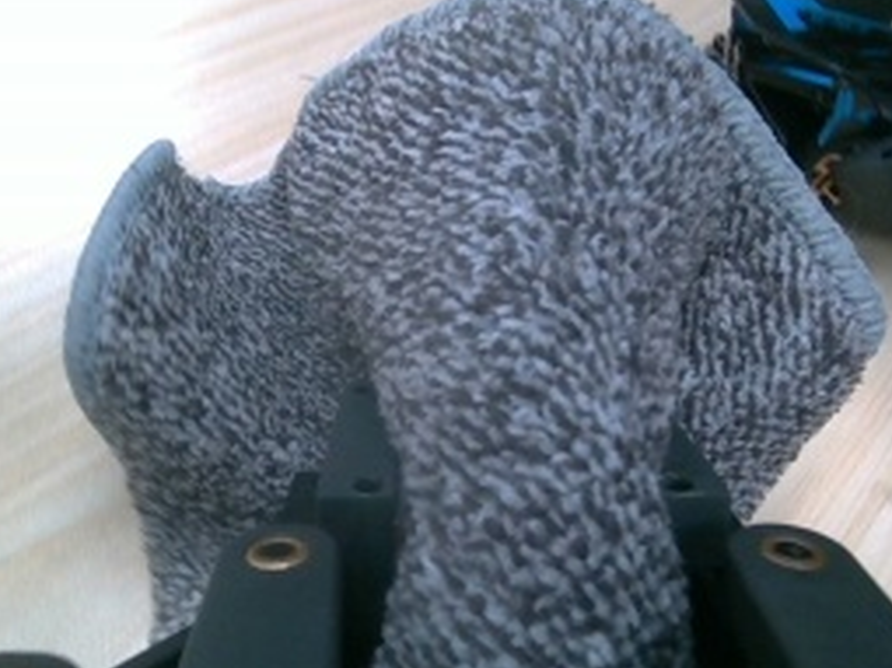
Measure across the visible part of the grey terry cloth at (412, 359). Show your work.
Real size ≈ 10.0 cm
Edges: (90, 242), (767, 488)
Apparent size = √((767 - 90)² + (488 - 242)²) = 720 px
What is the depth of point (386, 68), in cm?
9.2
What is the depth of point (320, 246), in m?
0.09
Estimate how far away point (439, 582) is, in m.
0.07
